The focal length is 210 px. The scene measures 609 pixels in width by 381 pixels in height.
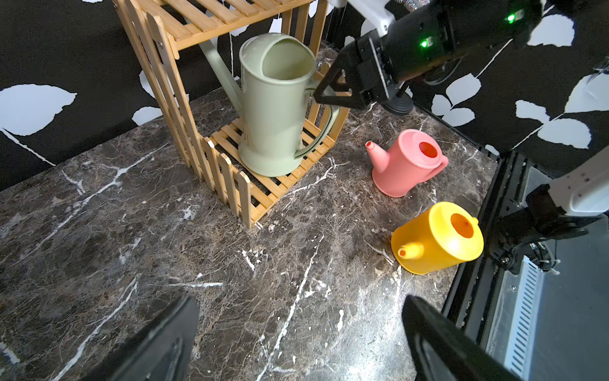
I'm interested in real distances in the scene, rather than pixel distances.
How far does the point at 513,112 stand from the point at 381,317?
68.7cm

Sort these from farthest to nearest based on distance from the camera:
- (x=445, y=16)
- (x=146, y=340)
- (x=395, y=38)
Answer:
(x=395, y=38)
(x=445, y=16)
(x=146, y=340)

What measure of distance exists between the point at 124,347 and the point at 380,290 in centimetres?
41.9

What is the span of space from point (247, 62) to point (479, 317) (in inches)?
23.04

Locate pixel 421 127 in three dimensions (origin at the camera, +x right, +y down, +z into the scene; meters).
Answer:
(0.379, -0.164, 0.658)

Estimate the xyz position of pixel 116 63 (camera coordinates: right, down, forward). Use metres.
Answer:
(-0.338, -0.211, 0.395)

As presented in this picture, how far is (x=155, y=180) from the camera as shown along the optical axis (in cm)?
43.0

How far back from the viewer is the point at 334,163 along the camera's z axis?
20.89 inches

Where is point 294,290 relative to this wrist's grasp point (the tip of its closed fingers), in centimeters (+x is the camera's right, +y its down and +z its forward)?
(-0.9, 12.4, 28.1)

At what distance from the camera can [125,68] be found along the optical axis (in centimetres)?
41.1

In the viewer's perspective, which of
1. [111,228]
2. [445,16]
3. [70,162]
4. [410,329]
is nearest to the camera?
[410,329]

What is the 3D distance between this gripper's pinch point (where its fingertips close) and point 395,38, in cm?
24.5

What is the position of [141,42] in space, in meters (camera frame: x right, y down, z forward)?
(-0.176, -0.149, 0.238)

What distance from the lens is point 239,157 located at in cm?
46.7

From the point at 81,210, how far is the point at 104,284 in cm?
13.8

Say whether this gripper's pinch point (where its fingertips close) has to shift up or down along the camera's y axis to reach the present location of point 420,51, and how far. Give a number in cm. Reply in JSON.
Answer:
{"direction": "up", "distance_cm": 17.2}

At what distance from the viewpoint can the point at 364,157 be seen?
55.9cm

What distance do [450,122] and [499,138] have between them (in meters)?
0.146

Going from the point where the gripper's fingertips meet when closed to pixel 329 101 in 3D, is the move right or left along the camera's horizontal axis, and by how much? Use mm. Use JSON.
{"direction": "right", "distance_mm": 40}

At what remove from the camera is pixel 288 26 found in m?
0.439

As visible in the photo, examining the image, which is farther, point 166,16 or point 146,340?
point 166,16

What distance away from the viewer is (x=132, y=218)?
0.388m

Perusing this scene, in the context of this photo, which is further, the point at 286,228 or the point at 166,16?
the point at 286,228

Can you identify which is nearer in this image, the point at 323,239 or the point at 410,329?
the point at 410,329

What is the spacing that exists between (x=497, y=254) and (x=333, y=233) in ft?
1.221

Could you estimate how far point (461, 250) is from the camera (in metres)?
0.332

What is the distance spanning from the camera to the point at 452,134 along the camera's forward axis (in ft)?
2.195
